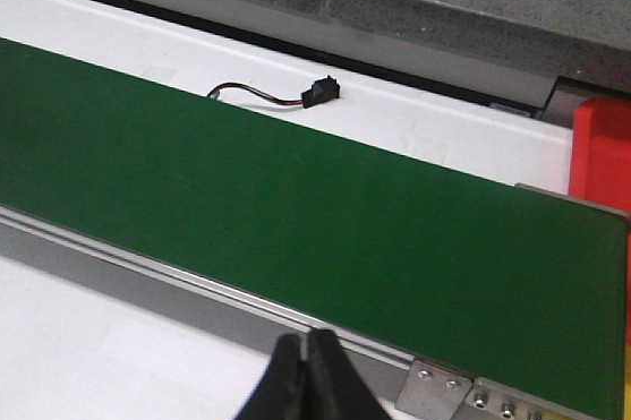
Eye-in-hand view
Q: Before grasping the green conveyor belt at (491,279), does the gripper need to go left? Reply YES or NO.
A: NO
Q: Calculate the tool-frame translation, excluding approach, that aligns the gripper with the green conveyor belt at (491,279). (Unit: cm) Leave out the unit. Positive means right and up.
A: [11.1, -8.1]
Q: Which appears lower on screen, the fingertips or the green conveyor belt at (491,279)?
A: the fingertips
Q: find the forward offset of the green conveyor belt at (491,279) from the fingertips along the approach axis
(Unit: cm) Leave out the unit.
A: 21.1
